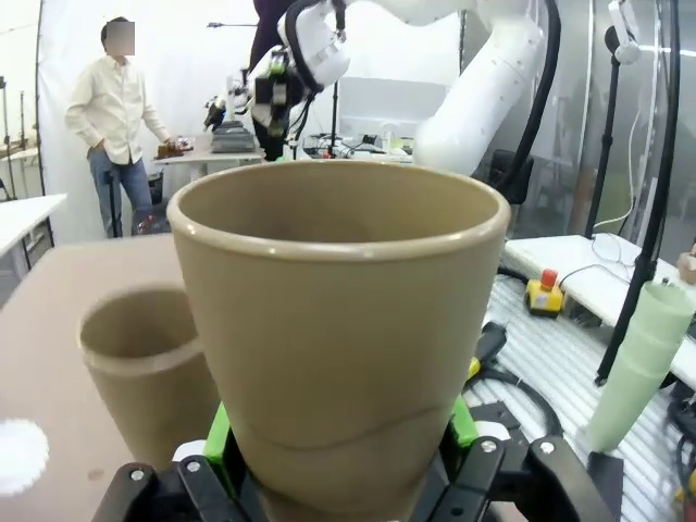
Work out which of the surface at [256, 439] and the surface at [129, 27] is closer to the camera. the surface at [256, 439]
Work out which of the surface at [399, 72] and the surface at [642, 236] is closer to the camera. the surface at [642, 236]
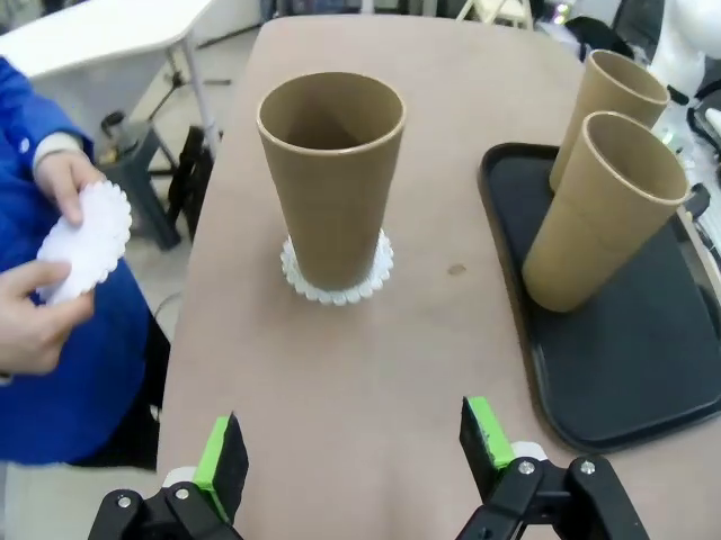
Work out which of the surface at [393, 147] and the surface at [87, 388] is closer to the camera. the surface at [393, 147]
Work out which of the surface at [199, 228] and the surface at [133, 136] is closer to the camera. the surface at [199, 228]
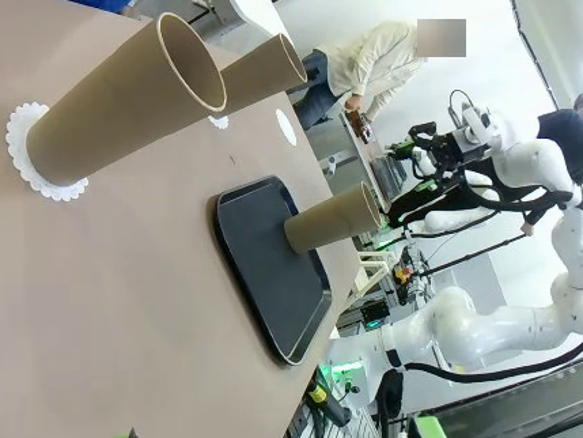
Work out which of the surface at [301, 142] and the surface at [310, 17] is closer to the camera. the surface at [301, 142]
Work out which of the surface at [50, 231] and the surface at [12, 435] is closer to the camera. the surface at [12, 435]
